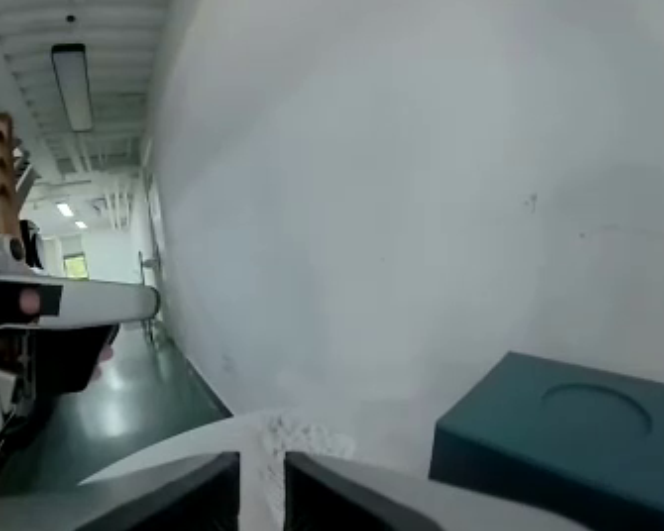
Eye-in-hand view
### which is nearer, the spot at (185, 371) or the spot at (355, 379)
The spot at (355, 379).

### i need the depth for the spot at (217, 337)
In cm, please.
Around 139.4 centimeters.

### How distant is the spot at (490, 314) from the spot at (217, 337), in cm?
Around 130.8 centimeters.

